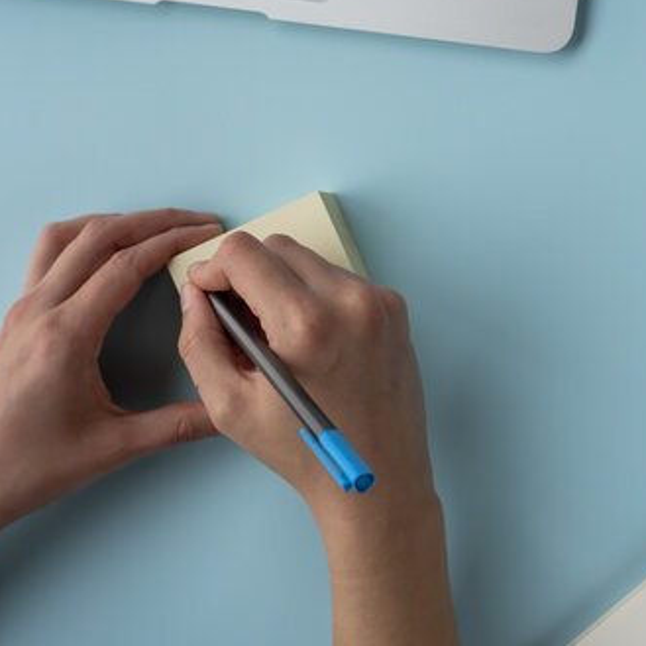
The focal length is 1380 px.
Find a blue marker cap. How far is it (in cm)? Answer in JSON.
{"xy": [340, 460], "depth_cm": 54.3}
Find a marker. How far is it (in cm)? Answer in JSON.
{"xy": [297, 401], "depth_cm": 57.4}
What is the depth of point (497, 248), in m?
0.704
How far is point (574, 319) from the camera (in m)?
0.702
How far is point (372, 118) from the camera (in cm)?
70.3
